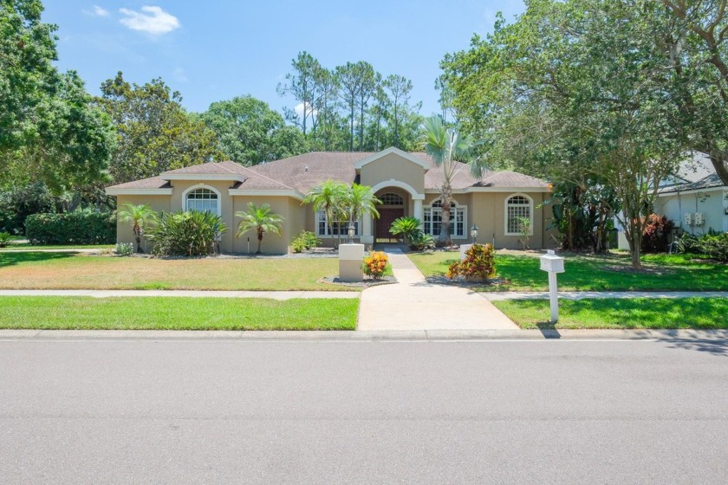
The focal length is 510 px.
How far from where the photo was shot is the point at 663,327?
8.34 m

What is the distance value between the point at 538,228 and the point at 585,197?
14.2 ft

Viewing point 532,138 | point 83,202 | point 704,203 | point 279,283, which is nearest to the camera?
point 279,283

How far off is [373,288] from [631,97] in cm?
804

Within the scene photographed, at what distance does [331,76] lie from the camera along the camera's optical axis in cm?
5350

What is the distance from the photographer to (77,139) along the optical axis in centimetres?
2172

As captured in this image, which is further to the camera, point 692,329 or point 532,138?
point 532,138

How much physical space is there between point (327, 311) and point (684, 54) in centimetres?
1238

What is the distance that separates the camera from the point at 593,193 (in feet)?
67.7

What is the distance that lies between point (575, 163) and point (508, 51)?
13.0ft

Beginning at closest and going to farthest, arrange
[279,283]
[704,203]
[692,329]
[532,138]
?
1. [692,329]
2. [279,283]
3. [532,138]
4. [704,203]

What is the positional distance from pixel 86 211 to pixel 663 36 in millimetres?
35637

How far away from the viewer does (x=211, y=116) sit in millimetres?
49312

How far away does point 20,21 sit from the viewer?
792 inches

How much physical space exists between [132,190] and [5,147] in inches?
199

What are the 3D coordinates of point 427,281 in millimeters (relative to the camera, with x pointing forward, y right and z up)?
(14062, 1773, -1098)

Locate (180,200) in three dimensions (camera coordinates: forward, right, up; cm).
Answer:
(2300, -835, 191)

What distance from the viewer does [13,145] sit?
62.3 ft

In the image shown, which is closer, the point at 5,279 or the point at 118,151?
the point at 5,279

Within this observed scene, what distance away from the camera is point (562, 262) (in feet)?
28.2

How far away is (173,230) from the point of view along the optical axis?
21.2 meters

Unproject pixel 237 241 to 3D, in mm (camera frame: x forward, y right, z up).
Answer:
(22969, -5734, 59)

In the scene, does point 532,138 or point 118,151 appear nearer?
point 532,138
